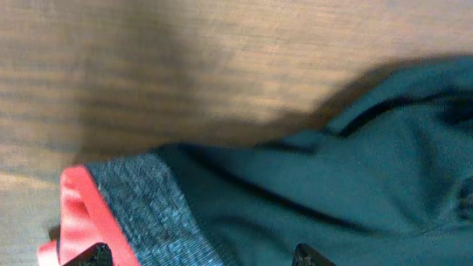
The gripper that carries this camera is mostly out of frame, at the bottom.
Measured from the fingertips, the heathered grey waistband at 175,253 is 4.1cm away.
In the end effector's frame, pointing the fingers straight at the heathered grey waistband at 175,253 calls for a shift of 1.0cm to the left and 2.6cm down.
